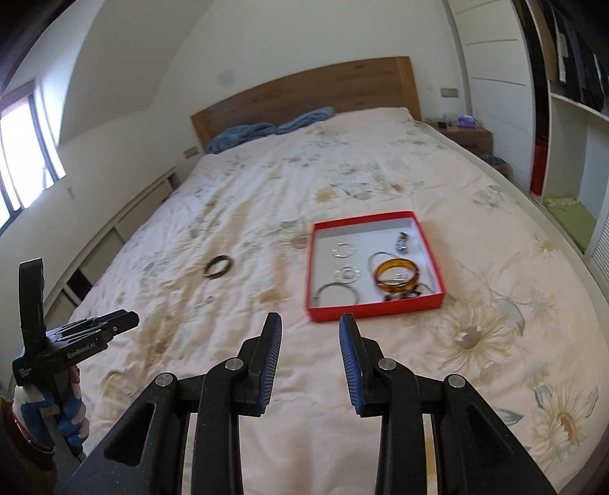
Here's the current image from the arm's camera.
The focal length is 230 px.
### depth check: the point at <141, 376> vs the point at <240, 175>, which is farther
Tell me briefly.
The point at <240, 175>, by depth.

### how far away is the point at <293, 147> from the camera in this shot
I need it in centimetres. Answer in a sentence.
The point at <293, 147> sits about 116.2 centimeters away.

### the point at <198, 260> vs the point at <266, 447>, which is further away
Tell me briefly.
Probably the point at <198, 260>.

